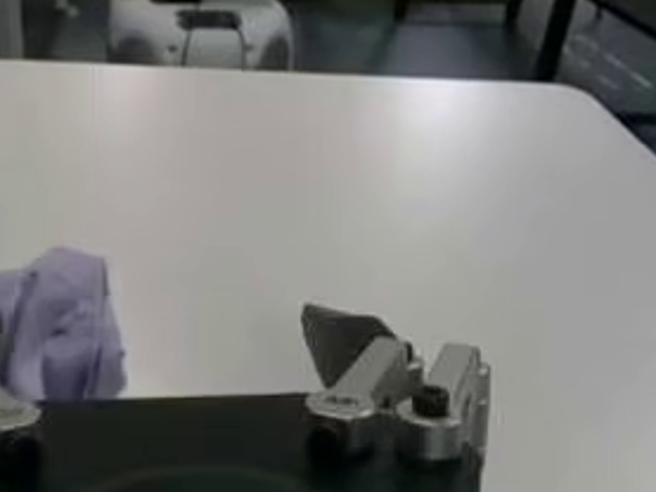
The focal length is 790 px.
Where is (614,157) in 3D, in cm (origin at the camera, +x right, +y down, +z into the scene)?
(18.1, -5.9, 55.3)

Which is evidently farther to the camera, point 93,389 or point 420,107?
point 420,107

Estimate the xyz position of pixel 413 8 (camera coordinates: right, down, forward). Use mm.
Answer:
(342, -1001, 3383)

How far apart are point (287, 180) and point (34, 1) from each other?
2.88 meters

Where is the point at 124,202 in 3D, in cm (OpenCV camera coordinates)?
(-11.3, -2.4, 42.4)

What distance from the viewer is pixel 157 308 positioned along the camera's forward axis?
35.6 cm

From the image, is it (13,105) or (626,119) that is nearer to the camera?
(13,105)

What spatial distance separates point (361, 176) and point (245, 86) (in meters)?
0.14

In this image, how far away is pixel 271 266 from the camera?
397 millimetres

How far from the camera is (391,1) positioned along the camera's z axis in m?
3.45

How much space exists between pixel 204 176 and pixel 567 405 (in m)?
0.23

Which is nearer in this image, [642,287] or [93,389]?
[93,389]

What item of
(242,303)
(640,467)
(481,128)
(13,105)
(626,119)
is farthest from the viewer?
(626,119)

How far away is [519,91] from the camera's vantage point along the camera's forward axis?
0.63 meters

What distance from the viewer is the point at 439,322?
380mm

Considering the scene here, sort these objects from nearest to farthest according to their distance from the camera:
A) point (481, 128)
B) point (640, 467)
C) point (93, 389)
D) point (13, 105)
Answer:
point (93, 389), point (640, 467), point (13, 105), point (481, 128)

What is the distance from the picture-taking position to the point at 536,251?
0.44m

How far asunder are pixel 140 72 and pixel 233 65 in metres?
1.70

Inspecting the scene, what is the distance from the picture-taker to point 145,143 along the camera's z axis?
1.588ft

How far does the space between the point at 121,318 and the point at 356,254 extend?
130 mm

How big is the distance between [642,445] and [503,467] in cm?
6.0

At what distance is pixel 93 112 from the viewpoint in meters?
0.51

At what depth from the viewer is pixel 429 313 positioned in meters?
0.39
